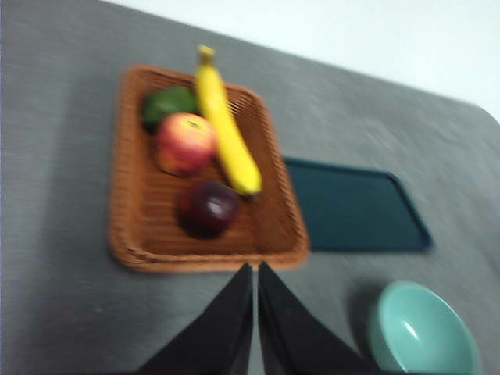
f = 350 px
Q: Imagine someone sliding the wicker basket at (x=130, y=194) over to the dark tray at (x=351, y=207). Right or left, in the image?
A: Right.
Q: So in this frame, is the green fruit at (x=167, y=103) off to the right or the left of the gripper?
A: Left.
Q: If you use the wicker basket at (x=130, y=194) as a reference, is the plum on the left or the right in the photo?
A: Right.
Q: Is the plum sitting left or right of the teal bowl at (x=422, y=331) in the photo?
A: Left.
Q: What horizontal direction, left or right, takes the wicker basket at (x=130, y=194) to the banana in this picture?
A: Right.
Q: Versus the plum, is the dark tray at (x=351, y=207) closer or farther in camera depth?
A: Farther.
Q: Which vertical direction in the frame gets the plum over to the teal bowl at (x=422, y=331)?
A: Down.
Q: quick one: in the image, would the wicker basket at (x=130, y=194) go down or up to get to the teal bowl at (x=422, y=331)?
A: Down.
